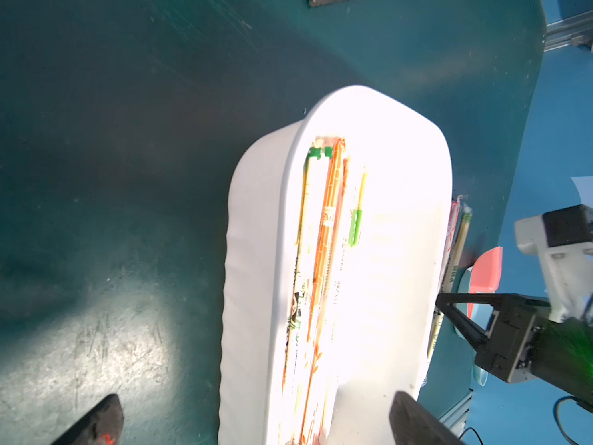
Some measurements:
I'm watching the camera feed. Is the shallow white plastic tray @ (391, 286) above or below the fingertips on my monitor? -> above
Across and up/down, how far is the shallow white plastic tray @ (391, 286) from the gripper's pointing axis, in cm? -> right: 11 cm; down: 5 cm
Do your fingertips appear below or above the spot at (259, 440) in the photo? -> above
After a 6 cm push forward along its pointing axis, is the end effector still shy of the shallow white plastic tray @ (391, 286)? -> yes
